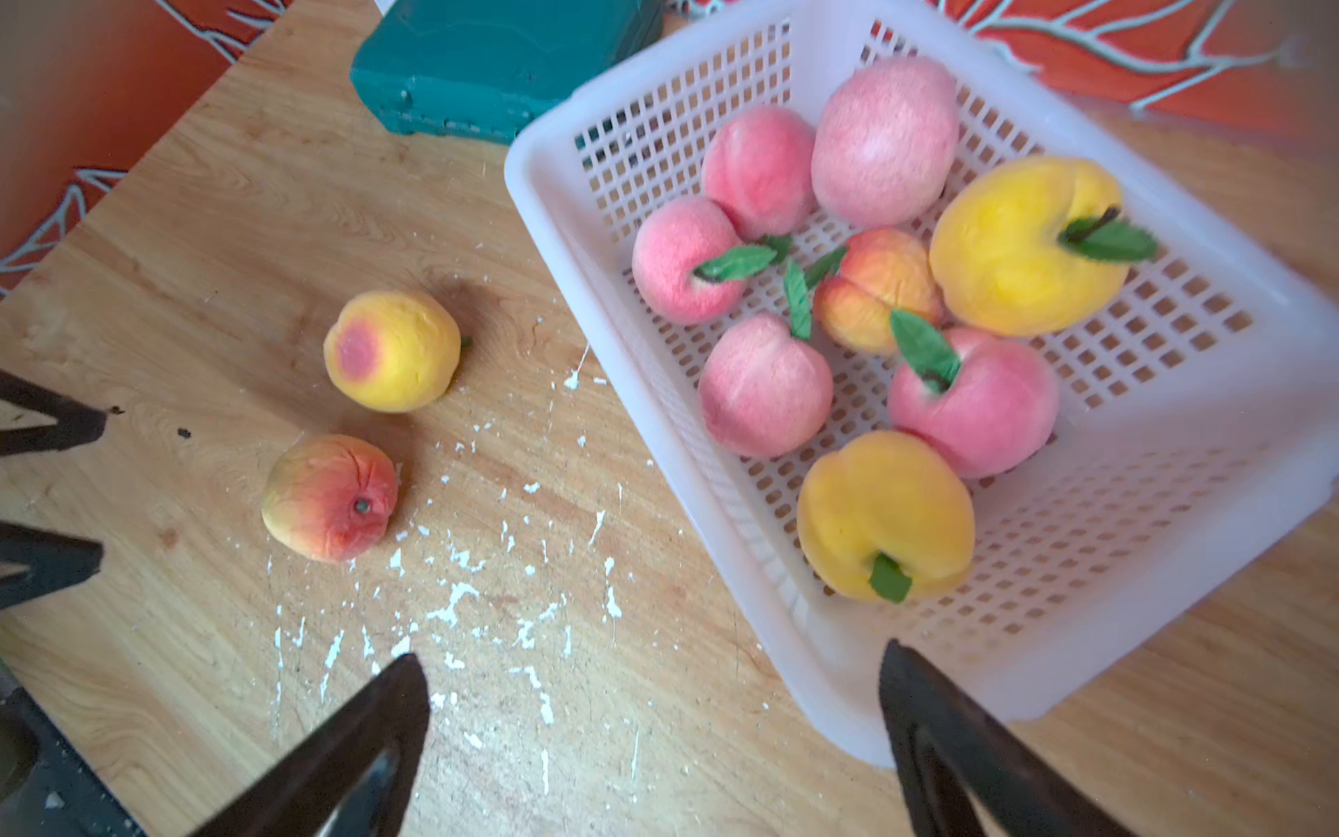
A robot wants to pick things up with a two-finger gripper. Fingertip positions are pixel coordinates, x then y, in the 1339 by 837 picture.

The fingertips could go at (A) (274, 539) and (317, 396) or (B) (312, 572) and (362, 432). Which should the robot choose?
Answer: B

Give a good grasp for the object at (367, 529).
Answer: [[308, 573], [365, 430]]

